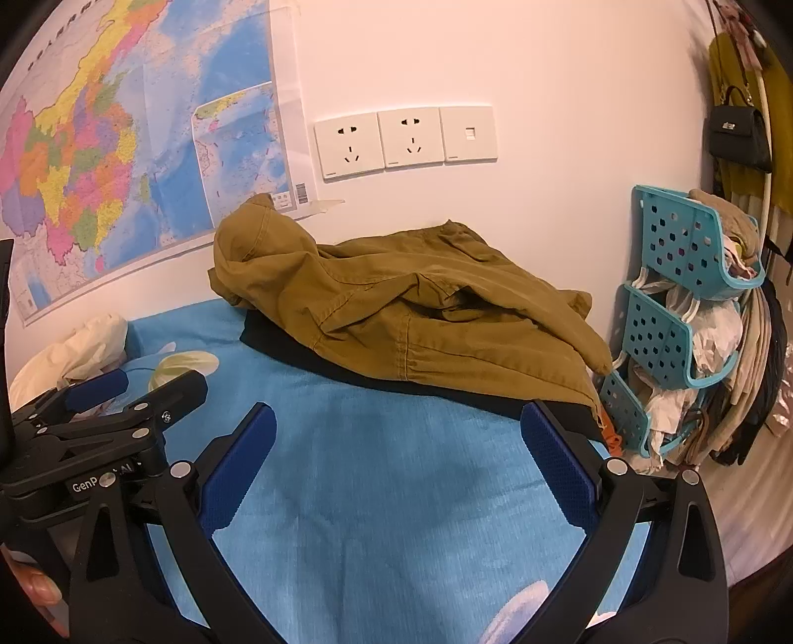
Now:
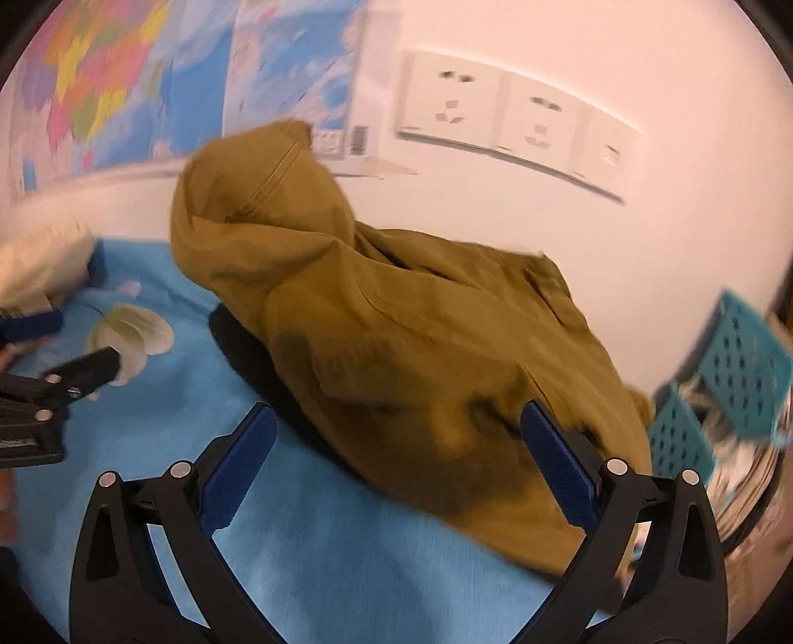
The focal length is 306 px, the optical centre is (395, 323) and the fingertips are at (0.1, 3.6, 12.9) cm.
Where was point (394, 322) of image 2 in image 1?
[352, 284]
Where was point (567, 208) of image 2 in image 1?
[452, 182]
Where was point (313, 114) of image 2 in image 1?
[267, 186]
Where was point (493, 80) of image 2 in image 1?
[371, 121]
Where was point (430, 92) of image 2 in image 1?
[334, 147]
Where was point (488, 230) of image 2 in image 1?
[404, 219]
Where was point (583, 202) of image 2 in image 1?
[464, 173]
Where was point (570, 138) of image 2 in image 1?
[438, 136]
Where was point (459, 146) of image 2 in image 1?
[365, 174]
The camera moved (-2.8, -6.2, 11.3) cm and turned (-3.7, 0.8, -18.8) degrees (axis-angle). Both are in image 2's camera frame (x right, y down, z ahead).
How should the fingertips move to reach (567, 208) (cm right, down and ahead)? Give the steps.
Same point in image 1: (452, 182)
Lens distortion: too large to triangulate
Estimated depth ≈ 20.8 cm
Right of the camera ≈ 14.1 cm
Down from the camera ≈ -9.4 cm
Offset = (right, down, depth) − fingertips = (14.1, -9.4, 20.8) − (0.1, 3.6, 12.9) = (14.0, -13.0, 7.9) cm
Would closing now pinch that exact spot? no
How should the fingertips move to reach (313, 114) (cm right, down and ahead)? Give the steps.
Same point in image 1: (267, 186)
Lens distortion: too large to triangulate
Estimated depth ≈ 20.3 cm
Right of the camera ≈ -6.7 cm
Down from the camera ≈ -17.3 cm
Offset = (right, down, depth) − fingertips = (-6.7, -17.3, 20.3) − (0.1, 3.6, 12.9) = (-6.8, -20.9, 7.4) cm
Would closing now pinch that exact spot? no
